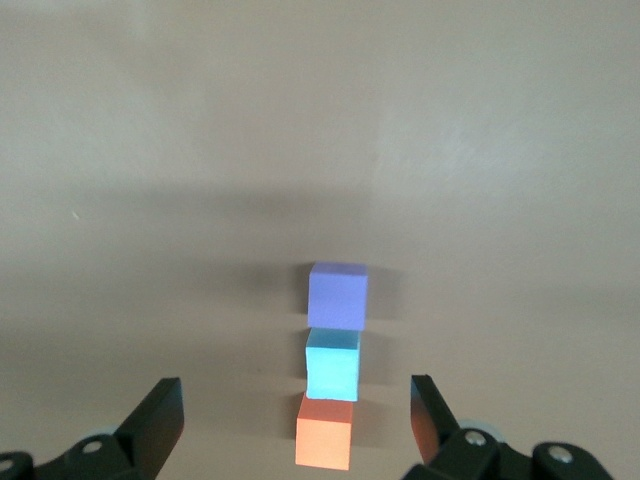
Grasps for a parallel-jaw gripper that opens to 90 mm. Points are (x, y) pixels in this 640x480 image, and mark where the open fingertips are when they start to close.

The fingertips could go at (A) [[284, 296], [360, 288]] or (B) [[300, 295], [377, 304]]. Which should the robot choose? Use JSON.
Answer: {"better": "B", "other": "finger_hits_object"}

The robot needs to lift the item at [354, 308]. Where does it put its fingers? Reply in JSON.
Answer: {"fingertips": [[303, 290], [375, 295]]}

